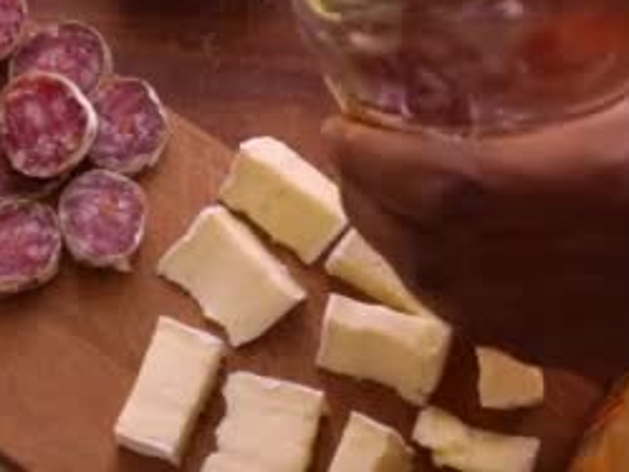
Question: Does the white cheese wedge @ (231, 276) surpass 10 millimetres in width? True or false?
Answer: true

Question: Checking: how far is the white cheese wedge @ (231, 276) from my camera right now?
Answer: 701 millimetres

